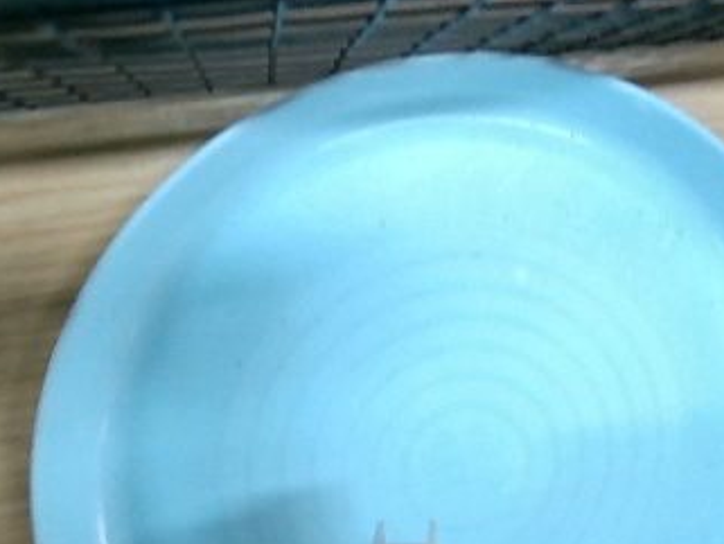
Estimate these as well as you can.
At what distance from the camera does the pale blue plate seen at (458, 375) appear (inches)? 8.0
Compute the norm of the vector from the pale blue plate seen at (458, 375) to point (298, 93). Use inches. 2.9
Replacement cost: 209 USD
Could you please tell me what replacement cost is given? 209 USD
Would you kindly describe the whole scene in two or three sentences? A large, round, light blue dish with a raised rim fills most of the view, and faint concentric rings are visible on its surface. It sits on a light wood-grained surface, with a dark wire grid running along the top of the photo. Two small pale tips poke into view at the bottom edge, and the image is slightly blurry.
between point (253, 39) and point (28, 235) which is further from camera point (28, 235)
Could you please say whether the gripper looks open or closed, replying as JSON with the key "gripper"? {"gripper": "open"}
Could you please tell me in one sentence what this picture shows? The picture shows a round, pale blue dish with faint concentric rings, resting on a light wooden surface next to a dark wire grid.
